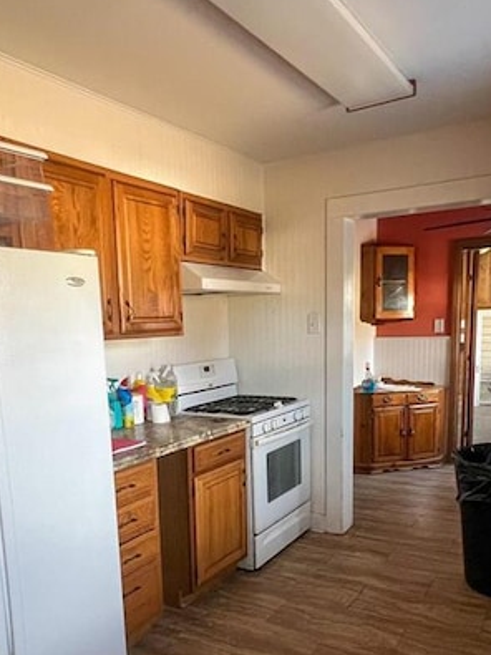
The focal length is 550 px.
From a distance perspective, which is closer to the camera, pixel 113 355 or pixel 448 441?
pixel 113 355

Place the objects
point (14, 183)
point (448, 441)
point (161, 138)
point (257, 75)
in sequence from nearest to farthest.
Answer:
point (14, 183) → point (257, 75) → point (161, 138) → point (448, 441)

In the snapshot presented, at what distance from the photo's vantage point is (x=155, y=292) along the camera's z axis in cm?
298

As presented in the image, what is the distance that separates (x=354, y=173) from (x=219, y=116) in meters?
1.01

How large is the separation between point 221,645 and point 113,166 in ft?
7.89

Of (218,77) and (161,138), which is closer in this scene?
(218,77)

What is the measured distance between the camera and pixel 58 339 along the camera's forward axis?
1.80m

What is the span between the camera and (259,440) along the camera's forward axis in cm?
313

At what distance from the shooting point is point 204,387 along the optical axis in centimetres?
373

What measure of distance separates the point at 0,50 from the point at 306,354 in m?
2.36

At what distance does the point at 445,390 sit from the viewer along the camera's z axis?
18.7 ft

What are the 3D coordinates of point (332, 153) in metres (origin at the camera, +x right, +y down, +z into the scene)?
(0.55, -1.05, 3.81)

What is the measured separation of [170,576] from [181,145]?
242 cm

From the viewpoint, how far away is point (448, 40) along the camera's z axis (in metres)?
2.47

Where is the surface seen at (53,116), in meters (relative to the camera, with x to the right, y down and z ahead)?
(-0.87, -0.90, 2.65)

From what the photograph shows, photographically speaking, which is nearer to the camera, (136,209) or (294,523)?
(136,209)

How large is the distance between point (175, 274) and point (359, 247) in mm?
3107

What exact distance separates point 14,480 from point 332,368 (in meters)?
2.49

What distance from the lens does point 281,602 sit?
2.71m

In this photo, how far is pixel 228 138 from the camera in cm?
354

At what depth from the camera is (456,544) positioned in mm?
3475

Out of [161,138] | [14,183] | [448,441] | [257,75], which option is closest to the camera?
[14,183]

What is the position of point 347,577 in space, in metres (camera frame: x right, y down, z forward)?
(0.59, 1.47, 3.00)
